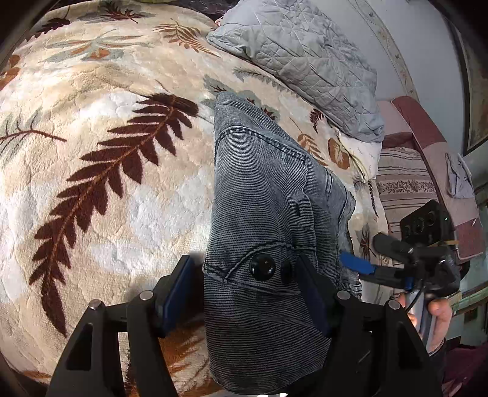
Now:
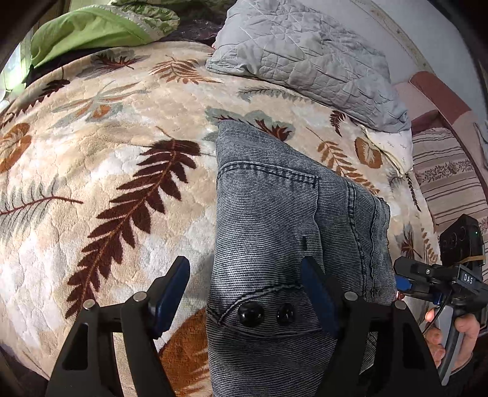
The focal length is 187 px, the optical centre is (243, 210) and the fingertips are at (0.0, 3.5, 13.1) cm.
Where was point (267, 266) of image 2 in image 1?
[273, 221]
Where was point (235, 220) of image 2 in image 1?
[243, 174]
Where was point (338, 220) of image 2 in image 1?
[320, 198]
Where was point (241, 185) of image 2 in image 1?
[248, 147]
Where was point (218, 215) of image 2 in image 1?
[222, 170]
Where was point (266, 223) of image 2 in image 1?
[269, 184]
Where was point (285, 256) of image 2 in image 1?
[282, 217]
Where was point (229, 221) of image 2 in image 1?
[237, 175]
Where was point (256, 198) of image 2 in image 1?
[260, 160]
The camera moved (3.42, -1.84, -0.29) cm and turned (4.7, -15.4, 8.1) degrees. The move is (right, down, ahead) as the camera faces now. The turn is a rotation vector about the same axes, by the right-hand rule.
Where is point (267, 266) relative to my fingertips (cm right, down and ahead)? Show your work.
Match in image 1: (273, 221)
Lens distortion: small
Without the rotation = (273, 221) rotated by (-4.7, 15.4, -8.1) degrees = (331, 230)
Shift in x = 331 - 267 = 64 px
Pixels from centre = 331 - 243 = 88 px
Depth = (focal length × move right - pixels from centre × move ahead) / shift = (187 × 3.42 - 88 × (-0.29)) / 64 = (639.54 - (-25.52)) / 64 = 665.06 / 64 = 10.4 cm
Right of the camera = (x - centre x) × depth / focal length = (267 - 243) × 10.4 / 187 = 1.3 cm
Down from the camera = (y - centre y) × depth / focal length = (266 - 210) × 10.4 / 187 = 3.1 cm
Offset = (right, down, depth) - fingertips = (1.3, 3.1, 10.4) - (0.0, 3.5, 13.1) = (1.3, -0.4, -2.7) cm
Between the fingers? maybe
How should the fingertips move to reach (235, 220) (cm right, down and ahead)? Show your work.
Match in image 1: (243, 174)
Lens distortion: small
Without the rotation = (243, 174) rotated by (-4.7, 15.4, -8.1) degrees = (290, 186)
Shift in x = 290 - 235 = 55 px
Pixels from centre = 290 - 243 = 47 px
Depth = (focal length × move right - pixels from centre × move ahead) / shift = (187 × 3.42 - 47 × (-0.29)) / 55 = (639.54 - (-13.63)) / 55 = 653.17 / 55 = 11.9 cm
Right of the camera = (x - centre x) × depth / focal length = (235 - 243) × 11.9 / 187 = -0.5 cm
Down from the camera = (y - centre y) × depth / focal length = (220 - 210) × 11.9 / 187 = 0.6 cm
Offset = (right, down, depth) - fingertips = (-0.5, 0.6, 11.9) - (0.0, 3.5, 13.1) = (-0.5, -2.9, -1.2) cm
Between the fingers? no
